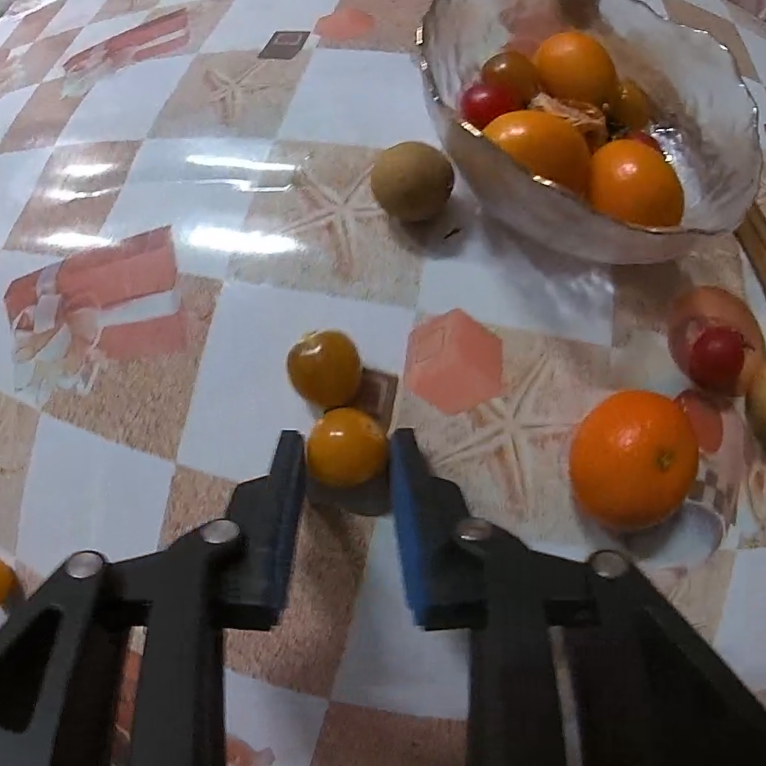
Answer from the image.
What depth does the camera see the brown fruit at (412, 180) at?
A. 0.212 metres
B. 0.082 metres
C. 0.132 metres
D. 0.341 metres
C.

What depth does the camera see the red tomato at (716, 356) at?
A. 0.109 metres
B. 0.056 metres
A.

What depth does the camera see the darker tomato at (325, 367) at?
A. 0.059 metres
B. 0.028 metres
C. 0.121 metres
C.

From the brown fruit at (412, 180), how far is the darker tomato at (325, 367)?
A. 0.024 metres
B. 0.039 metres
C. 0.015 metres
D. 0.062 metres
D.

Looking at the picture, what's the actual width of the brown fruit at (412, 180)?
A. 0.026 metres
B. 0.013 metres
A.

